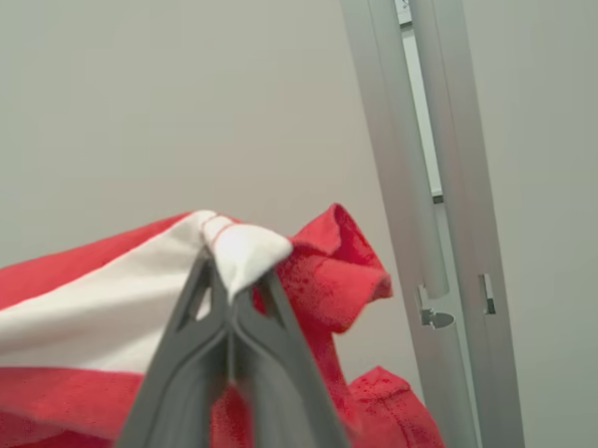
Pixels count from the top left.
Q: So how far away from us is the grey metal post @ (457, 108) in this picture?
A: 39.5cm
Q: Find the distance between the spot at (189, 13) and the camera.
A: 42.0cm
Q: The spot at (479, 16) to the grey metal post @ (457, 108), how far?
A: 6.6cm
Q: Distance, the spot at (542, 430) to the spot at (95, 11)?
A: 53.9cm
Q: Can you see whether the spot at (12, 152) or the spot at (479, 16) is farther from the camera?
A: the spot at (12, 152)
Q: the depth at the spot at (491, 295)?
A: 42.5cm
